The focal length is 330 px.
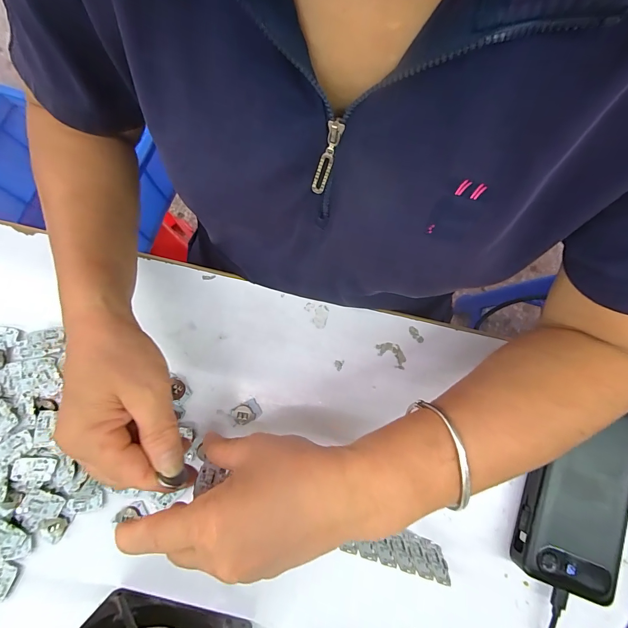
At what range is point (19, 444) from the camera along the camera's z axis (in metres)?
0.286

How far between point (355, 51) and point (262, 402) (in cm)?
26.9

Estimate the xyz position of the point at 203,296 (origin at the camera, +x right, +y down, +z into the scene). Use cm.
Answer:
(-11.1, -1.8, 33.0)

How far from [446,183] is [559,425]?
0.155 metres

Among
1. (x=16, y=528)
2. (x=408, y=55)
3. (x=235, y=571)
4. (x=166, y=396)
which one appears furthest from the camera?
(x=16, y=528)

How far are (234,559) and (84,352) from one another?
0.142 m

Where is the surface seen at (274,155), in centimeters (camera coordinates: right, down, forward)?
(-2.4, -9.9, 20.4)

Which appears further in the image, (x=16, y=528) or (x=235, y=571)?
(x=16, y=528)

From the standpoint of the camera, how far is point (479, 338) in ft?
1.030

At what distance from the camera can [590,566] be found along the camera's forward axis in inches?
10.47

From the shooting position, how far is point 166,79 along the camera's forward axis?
0.182 m

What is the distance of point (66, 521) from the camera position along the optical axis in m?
0.291

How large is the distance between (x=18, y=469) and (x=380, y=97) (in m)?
0.387

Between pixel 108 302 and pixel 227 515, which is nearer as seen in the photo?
pixel 227 515

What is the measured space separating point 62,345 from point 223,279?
161mm

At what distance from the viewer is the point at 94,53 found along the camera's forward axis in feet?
0.674

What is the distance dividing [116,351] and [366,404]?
209mm

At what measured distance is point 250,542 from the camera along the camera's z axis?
0.175 m

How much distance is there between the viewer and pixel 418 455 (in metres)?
0.190

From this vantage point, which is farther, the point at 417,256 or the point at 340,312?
the point at 340,312

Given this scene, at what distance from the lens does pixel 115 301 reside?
0.224 metres

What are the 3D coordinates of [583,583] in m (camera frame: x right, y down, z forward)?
(0.212, 0.211, 0.265)

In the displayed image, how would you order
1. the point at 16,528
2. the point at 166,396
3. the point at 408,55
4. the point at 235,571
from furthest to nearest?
the point at 16,528 → the point at 166,396 → the point at 235,571 → the point at 408,55
